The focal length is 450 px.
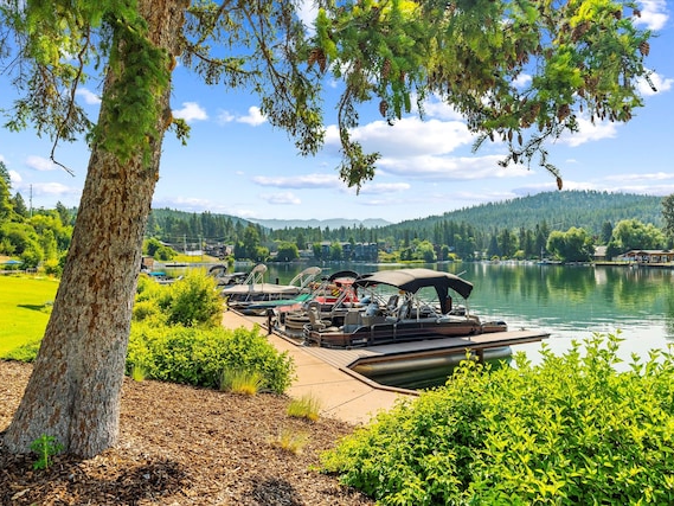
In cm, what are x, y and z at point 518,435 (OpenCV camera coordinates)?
(114, 115, 283)

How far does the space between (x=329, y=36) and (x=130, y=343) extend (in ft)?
19.2

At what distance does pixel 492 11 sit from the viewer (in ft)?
10.9

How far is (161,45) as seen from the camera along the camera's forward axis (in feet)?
12.4

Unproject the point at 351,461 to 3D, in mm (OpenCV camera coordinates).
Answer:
(122, 1756, 3820)

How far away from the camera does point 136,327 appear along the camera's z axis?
9.00 metres

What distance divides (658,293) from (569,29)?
155 feet

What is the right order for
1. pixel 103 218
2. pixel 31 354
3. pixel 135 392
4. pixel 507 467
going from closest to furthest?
pixel 507 467, pixel 103 218, pixel 135 392, pixel 31 354

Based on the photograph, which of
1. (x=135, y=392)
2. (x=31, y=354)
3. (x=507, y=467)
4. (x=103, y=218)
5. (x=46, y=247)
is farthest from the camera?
(x=46, y=247)

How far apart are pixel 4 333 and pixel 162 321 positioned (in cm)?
326

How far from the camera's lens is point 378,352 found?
41.9 ft

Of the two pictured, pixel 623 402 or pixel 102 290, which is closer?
pixel 623 402

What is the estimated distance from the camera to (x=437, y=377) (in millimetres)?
13062

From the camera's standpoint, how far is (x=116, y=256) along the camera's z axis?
3.53 m

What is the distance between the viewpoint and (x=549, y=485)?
8.02 feet

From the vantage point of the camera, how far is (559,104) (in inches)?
143

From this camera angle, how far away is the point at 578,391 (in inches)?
123

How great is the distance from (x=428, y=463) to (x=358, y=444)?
95 cm

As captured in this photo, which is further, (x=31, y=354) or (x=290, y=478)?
(x=31, y=354)

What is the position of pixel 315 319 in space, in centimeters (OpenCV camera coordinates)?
(-65, 205, 1404)

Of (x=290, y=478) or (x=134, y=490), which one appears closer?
(x=134, y=490)

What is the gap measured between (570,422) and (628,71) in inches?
107

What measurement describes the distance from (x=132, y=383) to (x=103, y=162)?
3655mm
